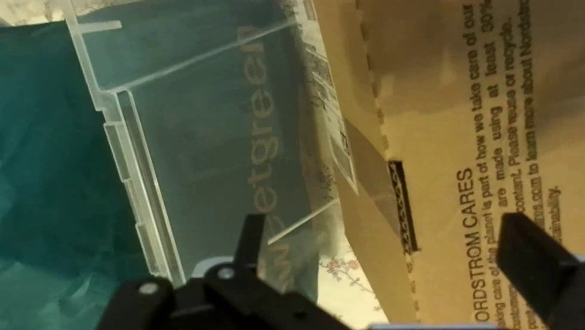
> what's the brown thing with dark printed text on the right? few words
a cardboard box
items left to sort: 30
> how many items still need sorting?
30 items
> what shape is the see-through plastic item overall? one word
Rectangular
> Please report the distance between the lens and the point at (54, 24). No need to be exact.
335 mm
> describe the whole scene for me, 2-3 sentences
A clear plastic container sits in the middle, with crinkly teal material on the left and a brown cardboard box printed with Nordstrom text on the right. A pale surface with a small floral pattern shows between them. Black gripper parts poke in along the bottom and right edges.
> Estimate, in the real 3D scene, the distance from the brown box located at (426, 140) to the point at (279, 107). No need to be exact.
256 mm
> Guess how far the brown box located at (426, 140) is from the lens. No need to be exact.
202 mm
